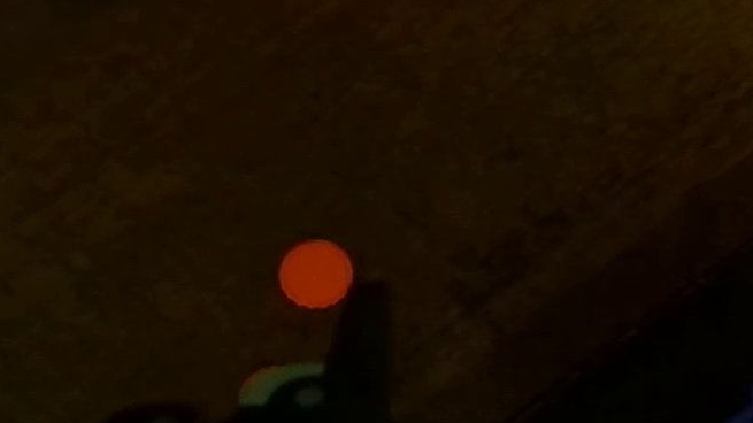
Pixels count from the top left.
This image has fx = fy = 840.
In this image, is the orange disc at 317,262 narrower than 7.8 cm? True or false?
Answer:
true
